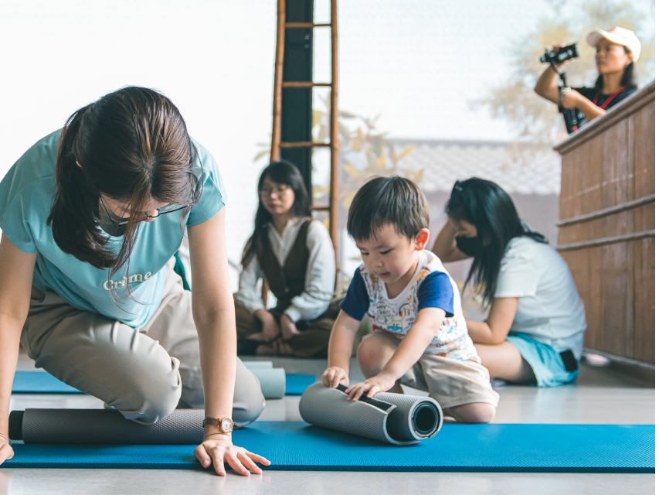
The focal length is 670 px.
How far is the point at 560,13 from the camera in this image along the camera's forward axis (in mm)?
3892

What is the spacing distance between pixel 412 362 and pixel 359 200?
15.7 inches

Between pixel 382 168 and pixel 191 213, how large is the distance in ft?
9.59

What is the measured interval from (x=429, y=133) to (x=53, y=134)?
2.98 meters

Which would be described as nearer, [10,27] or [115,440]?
[115,440]

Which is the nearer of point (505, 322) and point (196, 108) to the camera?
point (505, 322)

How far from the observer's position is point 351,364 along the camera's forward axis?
116 inches

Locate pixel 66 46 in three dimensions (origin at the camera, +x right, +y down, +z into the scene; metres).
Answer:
(-1.55, -1.19, 3.86)

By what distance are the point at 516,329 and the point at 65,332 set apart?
1.74 meters

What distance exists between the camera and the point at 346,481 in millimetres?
1121

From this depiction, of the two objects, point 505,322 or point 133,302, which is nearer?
point 133,302

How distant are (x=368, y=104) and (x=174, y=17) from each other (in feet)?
4.07

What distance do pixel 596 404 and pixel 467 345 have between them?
1.73 feet

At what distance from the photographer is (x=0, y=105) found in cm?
386

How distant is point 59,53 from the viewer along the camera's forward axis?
387 cm

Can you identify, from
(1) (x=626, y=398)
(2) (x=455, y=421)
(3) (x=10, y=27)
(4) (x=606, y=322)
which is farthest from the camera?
(3) (x=10, y=27)

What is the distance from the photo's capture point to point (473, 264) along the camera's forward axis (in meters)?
2.45

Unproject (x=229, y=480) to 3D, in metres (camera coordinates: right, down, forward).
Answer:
(-0.16, 0.38, 1.09)

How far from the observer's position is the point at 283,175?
322cm

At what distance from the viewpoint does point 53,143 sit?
1151mm

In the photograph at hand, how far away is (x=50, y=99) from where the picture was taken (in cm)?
389

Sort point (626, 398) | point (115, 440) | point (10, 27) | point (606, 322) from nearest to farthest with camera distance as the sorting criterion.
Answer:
point (115, 440) < point (626, 398) < point (606, 322) < point (10, 27)

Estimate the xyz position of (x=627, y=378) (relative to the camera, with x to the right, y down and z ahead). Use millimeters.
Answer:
(1135, 500, 2641)
